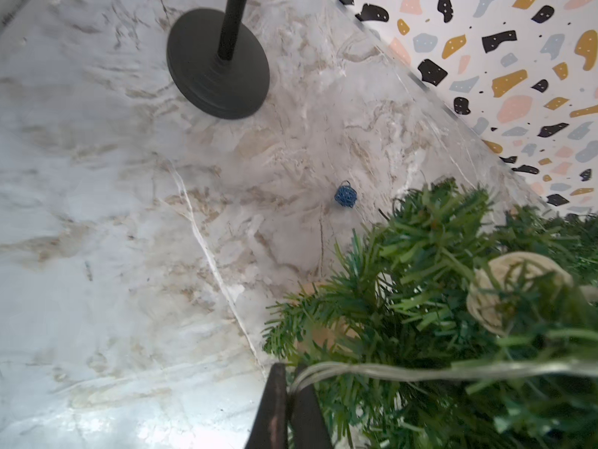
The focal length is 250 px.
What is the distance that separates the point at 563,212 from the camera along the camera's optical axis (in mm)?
674

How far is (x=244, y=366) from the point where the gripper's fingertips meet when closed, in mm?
202

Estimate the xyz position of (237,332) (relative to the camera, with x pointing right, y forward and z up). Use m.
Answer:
(-0.067, 0.267, -0.110)

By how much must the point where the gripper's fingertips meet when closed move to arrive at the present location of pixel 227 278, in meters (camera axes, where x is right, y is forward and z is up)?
(-0.076, 0.176, -0.002)

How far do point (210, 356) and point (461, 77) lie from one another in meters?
0.576

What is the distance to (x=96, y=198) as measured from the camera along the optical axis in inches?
8.99

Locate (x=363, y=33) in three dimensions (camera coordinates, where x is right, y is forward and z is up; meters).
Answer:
(0.106, 0.429, 0.295)

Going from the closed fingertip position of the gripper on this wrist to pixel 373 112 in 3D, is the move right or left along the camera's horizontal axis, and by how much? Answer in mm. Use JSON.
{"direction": "right", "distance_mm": 119}

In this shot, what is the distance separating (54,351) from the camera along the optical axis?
7.86 inches

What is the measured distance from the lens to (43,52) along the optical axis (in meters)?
0.227

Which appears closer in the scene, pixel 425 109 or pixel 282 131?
pixel 282 131

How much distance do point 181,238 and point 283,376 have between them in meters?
0.213

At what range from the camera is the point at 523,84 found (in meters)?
0.448

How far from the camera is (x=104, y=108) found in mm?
242

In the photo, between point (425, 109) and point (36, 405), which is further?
point (425, 109)

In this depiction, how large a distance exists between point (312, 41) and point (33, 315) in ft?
1.413

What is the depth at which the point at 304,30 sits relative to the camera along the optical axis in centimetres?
36.8

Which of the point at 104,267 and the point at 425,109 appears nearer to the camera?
the point at 104,267

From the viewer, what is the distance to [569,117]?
0.473 meters

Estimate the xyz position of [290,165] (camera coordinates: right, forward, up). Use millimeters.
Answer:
(-12, 325, 69)

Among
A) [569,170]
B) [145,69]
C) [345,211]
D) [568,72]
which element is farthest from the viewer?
[569,170]

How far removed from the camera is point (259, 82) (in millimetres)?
306

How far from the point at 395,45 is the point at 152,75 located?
39.8 cm

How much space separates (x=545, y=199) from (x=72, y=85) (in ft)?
3.071

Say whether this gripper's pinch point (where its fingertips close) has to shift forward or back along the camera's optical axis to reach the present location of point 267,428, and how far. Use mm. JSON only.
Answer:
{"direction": "back", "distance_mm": 32}

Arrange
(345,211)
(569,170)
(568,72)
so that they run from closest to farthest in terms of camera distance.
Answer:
(345,211) → (568,72) → (569,170)

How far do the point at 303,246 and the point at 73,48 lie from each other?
29.4cm
